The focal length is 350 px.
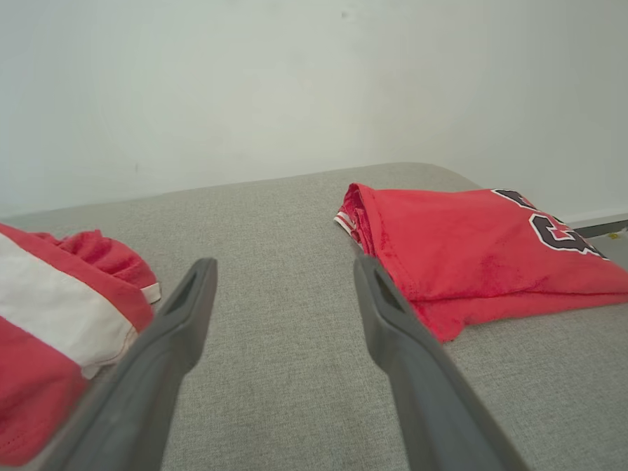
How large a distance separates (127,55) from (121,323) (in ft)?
1.610

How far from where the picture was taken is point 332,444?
17.6 cm

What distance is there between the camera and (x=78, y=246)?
0.235 metres

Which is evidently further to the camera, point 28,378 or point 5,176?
point 5,176

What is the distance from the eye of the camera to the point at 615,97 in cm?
72.8

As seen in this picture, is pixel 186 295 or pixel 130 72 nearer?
pixel 186 295

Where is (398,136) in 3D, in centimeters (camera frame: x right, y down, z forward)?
(16.0, -18.8, 67.2)

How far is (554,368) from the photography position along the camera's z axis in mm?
212

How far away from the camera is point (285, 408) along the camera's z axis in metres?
0.190

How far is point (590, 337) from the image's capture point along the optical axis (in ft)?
0.761

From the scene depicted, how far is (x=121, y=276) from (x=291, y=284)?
0.404ft

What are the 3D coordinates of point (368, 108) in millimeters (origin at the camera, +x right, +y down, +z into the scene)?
(96, -228, 635)

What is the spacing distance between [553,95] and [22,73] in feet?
3.058

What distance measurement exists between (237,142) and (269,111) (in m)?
0.078

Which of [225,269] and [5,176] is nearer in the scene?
[225,269]

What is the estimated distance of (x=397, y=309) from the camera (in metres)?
0.088

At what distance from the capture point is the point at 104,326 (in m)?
0.191
